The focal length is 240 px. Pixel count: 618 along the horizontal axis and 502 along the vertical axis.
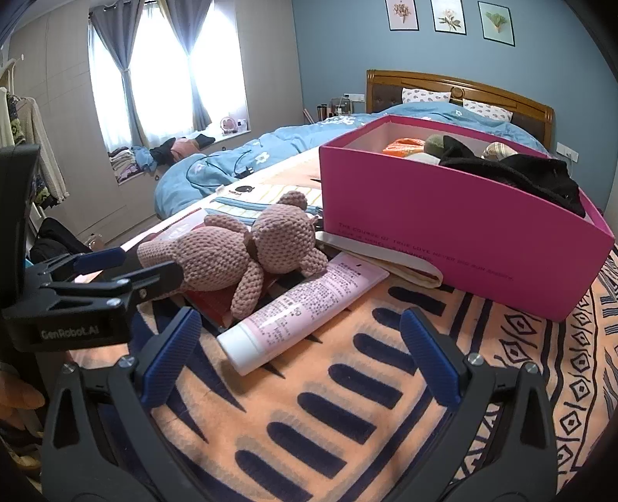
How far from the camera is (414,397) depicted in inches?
4.86

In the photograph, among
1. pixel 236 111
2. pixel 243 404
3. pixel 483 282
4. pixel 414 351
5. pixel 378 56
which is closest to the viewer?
pixel 414 351

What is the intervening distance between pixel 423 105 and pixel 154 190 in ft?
7.442

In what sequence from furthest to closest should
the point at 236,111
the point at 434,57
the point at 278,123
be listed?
the point at 278,123, the point at 236,111, the point at 434,57

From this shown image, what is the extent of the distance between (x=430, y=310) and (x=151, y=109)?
2484mm

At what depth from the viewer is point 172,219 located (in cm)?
34.1

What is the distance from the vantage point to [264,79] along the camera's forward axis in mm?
2037

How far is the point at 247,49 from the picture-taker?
1722 millimetres

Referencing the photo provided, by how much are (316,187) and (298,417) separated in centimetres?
31.9

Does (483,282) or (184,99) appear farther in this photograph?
(184,99)

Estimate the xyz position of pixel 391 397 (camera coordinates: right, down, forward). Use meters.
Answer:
(0.054, 0.095, 0.127)

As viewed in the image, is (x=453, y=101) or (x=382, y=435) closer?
(x=382, y=435)

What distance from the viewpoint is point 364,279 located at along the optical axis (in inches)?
7.50

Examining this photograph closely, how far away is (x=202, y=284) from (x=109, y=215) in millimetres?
2033

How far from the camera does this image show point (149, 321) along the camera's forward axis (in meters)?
0.182

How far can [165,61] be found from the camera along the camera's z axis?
138.9cm

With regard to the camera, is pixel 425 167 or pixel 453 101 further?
pixel 453 101

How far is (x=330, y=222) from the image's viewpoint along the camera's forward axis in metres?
0.232

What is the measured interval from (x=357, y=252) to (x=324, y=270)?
1.63 inches

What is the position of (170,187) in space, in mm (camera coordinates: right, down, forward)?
(-537, -243, 797)

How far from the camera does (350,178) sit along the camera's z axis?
18.9cm

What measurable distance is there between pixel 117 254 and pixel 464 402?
264mm

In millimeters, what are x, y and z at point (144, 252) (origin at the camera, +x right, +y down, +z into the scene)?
(-154, 3, 187)
